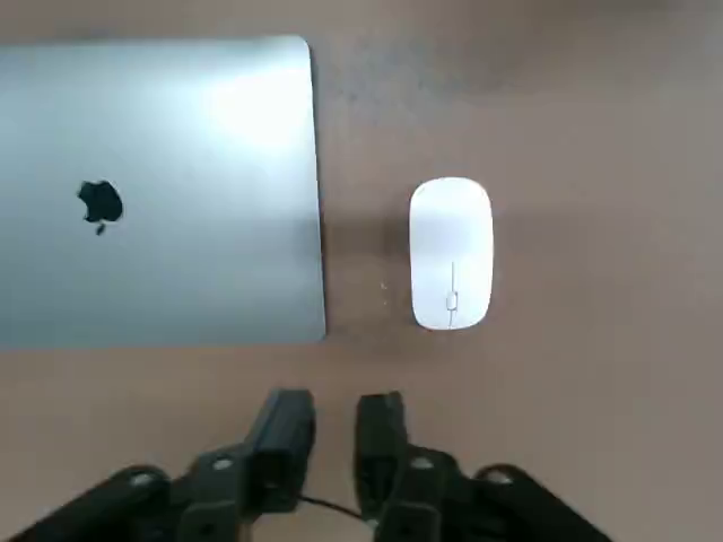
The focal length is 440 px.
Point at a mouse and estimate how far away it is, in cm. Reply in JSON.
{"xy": [450, 253], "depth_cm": 31.3}
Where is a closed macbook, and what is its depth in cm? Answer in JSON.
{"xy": [158, 188], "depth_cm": 30.2}
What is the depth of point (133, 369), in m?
0.344
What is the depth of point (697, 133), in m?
0.304
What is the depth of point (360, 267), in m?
0.326
